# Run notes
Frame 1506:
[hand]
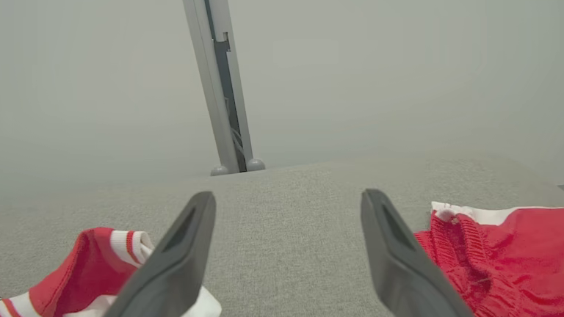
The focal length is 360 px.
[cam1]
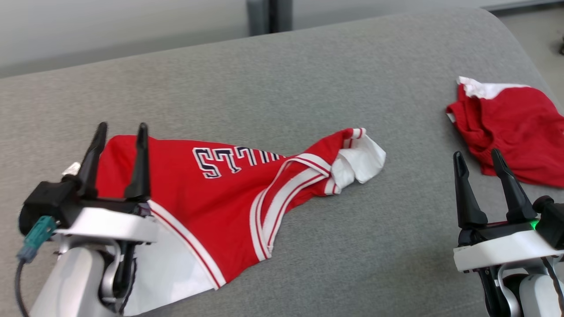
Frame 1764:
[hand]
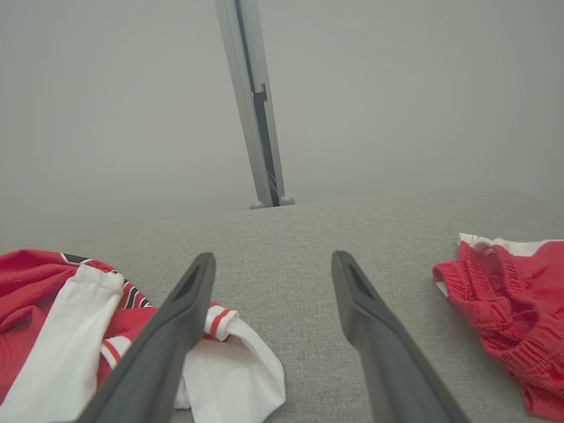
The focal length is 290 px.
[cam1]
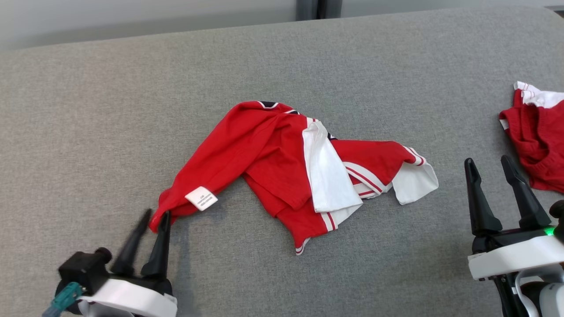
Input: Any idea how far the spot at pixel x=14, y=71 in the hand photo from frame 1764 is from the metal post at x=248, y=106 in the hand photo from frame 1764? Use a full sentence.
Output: Going straight from the spot at pixel x=14, y=71 in the hand photo from frame 1764 to the metal post at x=248, y=106 in the hand photo from frame 1764 covers 49.2 centimetres.
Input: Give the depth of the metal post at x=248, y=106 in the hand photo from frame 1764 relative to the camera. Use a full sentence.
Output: Along the camera's viewing axis, the metal post at x=248, y=106 in the hand photo from frame 1764 is 64.3 centimetres out.
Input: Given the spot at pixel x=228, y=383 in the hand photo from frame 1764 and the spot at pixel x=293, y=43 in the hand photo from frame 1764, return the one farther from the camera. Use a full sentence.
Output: Seen from the camera, of the spot at pixel x=228, y=383 in the hand photo from frame 1764 and the spot at pixel x=293, y=43 in the hand photo from frame 1764 the further one is the spot at pixel x=293, y=43 in the hand photo from frame 1764.
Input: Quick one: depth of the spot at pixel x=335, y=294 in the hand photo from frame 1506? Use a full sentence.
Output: The distance from the camera to the spot at pixel x=335, y=294 in the hand photo from frame 1506 is 26.0 centimetres.
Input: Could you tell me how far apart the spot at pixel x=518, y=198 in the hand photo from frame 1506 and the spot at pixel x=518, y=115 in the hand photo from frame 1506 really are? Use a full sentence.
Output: Between the spot at pixel x=518, y=198 in the hand photo from frame 1506 and the spot at pixel x=518, y=115 in the hand photo from frame 1506, the distance is 50.4 centimetres.
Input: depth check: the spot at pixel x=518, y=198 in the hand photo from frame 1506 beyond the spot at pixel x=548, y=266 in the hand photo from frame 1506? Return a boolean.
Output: True
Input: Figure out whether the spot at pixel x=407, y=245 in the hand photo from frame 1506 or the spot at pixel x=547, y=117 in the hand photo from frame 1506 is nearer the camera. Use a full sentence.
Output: The spot at pixel x=547, y=117 in the hand photo from frame 1506 and the spot at pixel x=407, y=245 in the hand photo from frame 1506 differ in depth, and the closer of them is the spot at pixel x=407, y=245 in the hand photo from frame 1506.
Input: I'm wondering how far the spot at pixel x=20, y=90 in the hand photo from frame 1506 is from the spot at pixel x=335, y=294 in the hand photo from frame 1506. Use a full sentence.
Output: The spot at pixel x=335, y=294 in the hand photo from frame 1506 and the spot at pixel x=20, y=90 in the hand photo from frame 1506 are 70.1 centimetres apart.
